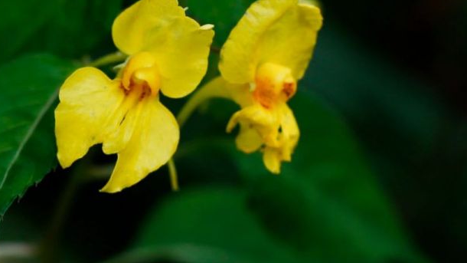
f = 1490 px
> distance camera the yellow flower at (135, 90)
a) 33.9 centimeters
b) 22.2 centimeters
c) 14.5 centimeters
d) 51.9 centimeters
b
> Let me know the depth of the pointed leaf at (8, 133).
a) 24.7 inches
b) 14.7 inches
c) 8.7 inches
c
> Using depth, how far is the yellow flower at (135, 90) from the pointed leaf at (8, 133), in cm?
2.0 centimeters
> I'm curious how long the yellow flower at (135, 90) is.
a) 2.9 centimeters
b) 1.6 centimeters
a
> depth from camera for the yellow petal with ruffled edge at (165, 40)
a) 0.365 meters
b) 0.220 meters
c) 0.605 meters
b
